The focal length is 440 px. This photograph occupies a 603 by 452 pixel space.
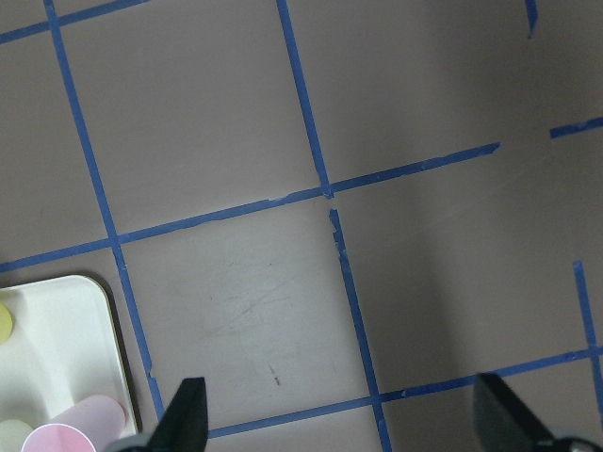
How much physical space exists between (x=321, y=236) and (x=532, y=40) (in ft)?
0.96

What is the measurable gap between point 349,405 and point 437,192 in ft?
0.83

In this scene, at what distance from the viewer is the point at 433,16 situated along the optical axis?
444 mm

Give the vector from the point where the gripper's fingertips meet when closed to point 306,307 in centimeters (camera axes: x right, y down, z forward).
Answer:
(-1.0, 3.0, 31.9)

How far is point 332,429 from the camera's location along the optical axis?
0.49 metres

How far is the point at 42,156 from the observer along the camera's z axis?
474mm

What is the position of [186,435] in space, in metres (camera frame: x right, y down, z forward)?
(-0.033, 0.057, 0.120)

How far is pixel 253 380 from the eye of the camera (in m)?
0.49

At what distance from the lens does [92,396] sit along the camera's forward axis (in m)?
0.48

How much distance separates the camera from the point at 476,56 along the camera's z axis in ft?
1.46

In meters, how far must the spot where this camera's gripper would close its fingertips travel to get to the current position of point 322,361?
0.34

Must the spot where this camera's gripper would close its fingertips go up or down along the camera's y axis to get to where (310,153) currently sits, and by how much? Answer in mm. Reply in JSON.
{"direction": "up", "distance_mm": 137}

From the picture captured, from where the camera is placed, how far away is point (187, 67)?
0.46 metres

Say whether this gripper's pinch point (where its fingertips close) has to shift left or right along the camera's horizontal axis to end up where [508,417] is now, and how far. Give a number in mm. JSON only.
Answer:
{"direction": "right", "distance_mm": 44}

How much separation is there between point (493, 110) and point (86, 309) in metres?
0.49

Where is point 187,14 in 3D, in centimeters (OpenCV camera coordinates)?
(-12.2, -22.2, 45.3)

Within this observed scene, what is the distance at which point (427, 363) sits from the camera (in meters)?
0.48

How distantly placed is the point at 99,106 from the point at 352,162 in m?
0.28

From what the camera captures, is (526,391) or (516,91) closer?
(516,91)

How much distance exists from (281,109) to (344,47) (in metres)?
0.09

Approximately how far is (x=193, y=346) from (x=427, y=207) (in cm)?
29.8

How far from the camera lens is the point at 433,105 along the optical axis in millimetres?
453

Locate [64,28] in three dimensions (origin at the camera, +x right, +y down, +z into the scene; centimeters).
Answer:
(-25.3, -21.1, 46.0)
